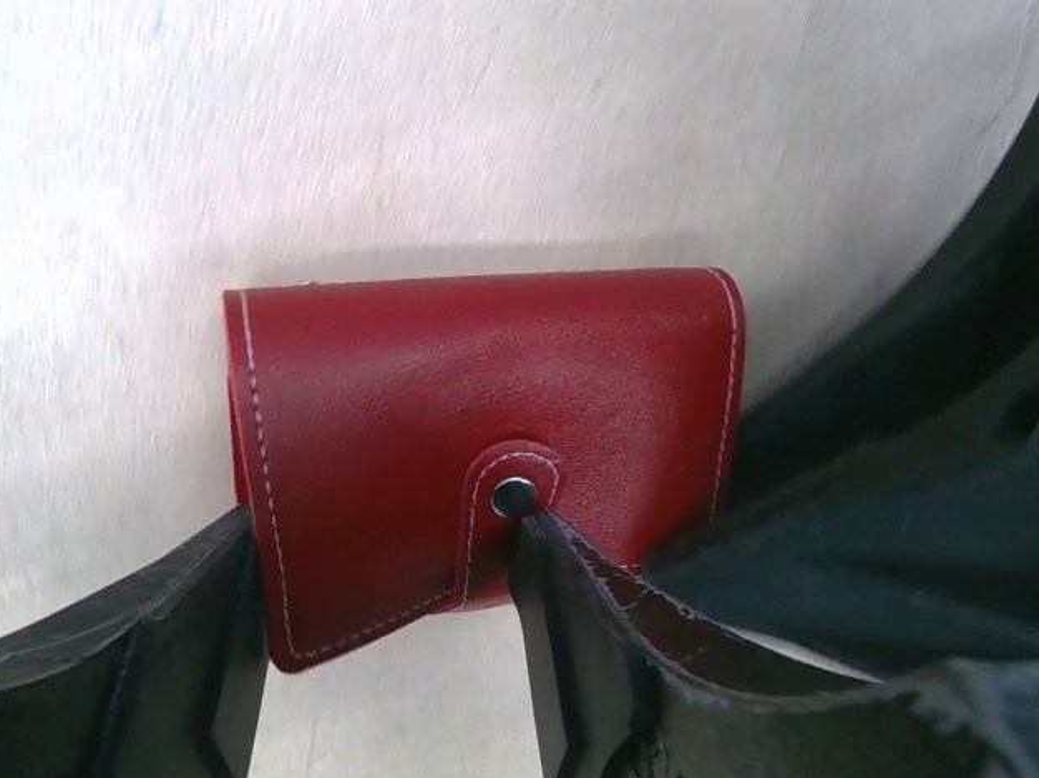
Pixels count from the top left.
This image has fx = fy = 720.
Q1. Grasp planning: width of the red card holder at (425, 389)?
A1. 6.5 centimeters

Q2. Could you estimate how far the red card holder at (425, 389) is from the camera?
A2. 13.2 centimeters

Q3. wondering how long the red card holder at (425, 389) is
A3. 10.0 centimeters

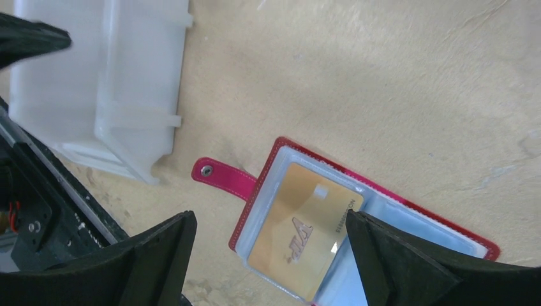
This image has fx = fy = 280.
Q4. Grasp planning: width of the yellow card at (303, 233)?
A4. 5.3 centimeters

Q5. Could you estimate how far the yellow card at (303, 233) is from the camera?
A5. 19.2 centimeters

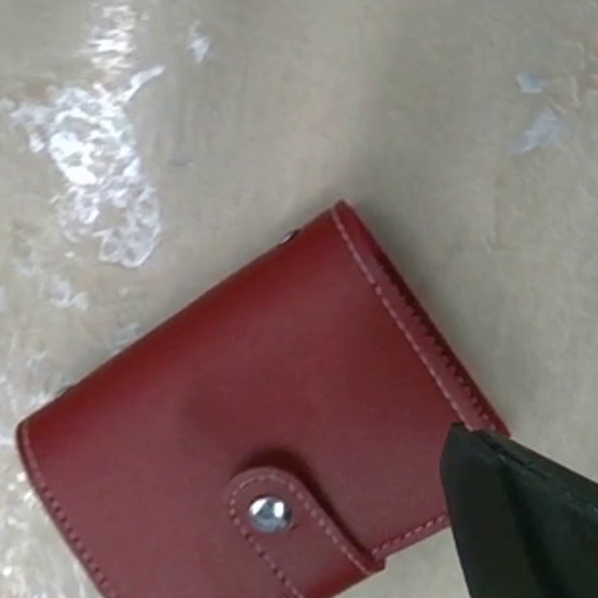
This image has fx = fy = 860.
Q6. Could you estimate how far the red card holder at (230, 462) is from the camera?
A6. 20.8 centimeters

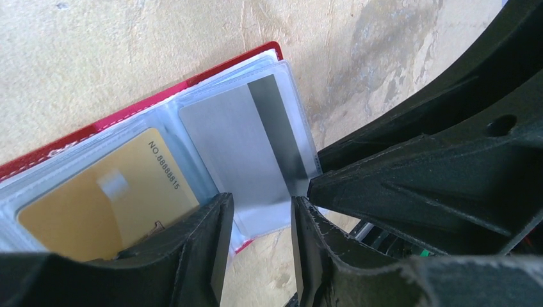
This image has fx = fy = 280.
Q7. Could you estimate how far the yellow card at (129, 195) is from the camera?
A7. 10.8 centimeters

